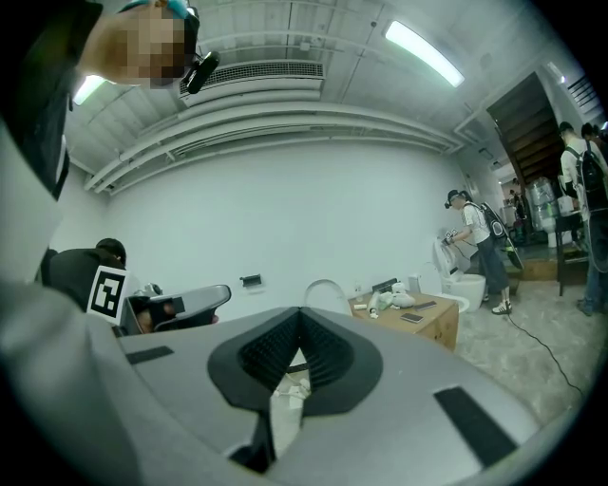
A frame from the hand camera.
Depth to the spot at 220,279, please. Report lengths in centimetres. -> 121.3 centimetres
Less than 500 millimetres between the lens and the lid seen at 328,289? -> No
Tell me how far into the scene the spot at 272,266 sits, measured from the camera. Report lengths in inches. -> 50.8 inches
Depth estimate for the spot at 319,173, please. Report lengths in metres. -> 1.484 metres
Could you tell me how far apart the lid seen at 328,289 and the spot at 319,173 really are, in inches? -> 47.1 inches
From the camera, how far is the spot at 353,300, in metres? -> 1.288 metres
